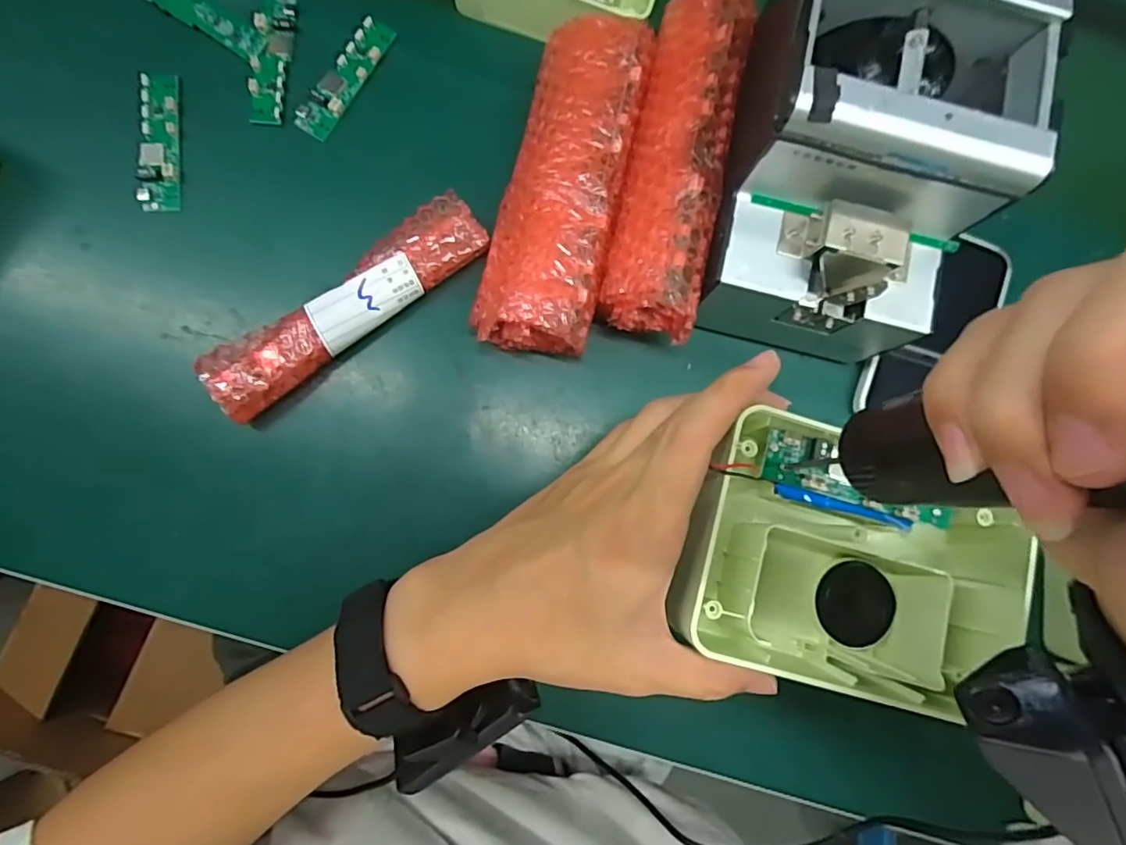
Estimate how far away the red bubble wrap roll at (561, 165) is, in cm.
36.1
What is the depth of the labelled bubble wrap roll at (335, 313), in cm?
36.1
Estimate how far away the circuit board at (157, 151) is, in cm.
36.6
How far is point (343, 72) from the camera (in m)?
0.38
